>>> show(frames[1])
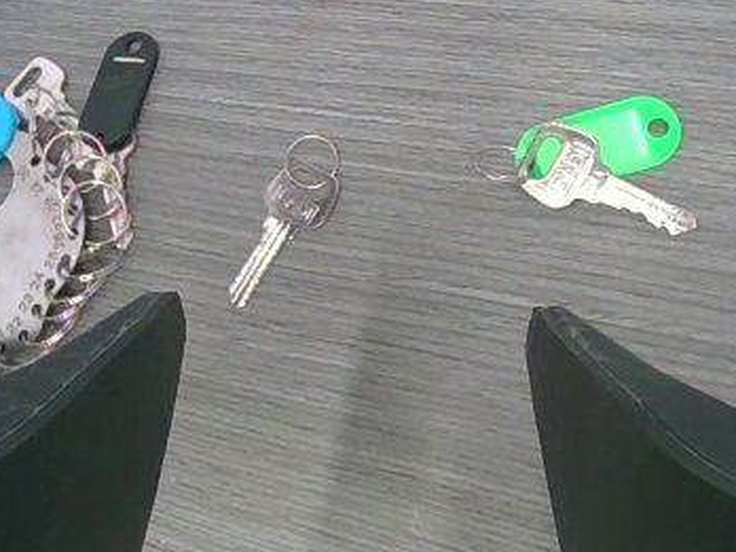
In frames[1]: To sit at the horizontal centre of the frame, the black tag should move right.
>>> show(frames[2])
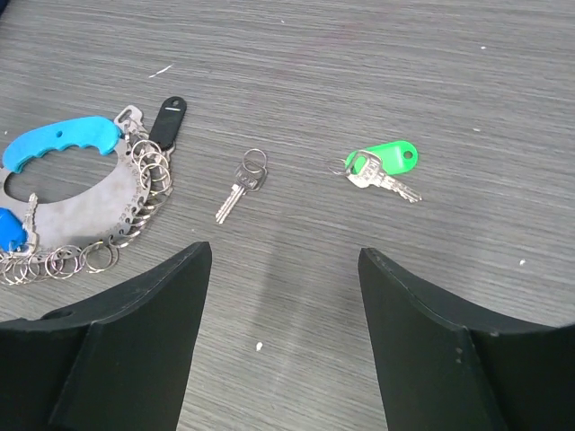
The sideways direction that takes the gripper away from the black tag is right.
